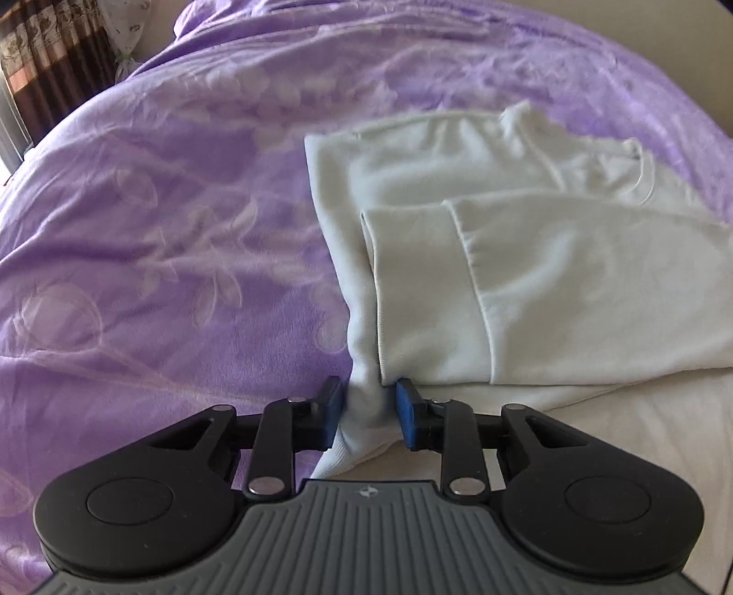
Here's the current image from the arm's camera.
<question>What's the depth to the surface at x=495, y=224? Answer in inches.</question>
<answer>It's roughly 8 inches from the lens.</answer>
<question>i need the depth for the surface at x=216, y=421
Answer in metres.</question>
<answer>Roughly 0.08 metres.</answer>
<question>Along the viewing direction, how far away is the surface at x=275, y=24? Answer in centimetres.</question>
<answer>That's 34 centimetres.</answer>
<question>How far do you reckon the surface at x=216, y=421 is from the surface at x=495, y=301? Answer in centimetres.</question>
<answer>approx 14 centimetres</answer>
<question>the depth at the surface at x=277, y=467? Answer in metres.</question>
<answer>About 0.07 metres from the camera.</answer>
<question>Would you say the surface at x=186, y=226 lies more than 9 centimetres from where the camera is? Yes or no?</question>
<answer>yes</answer>
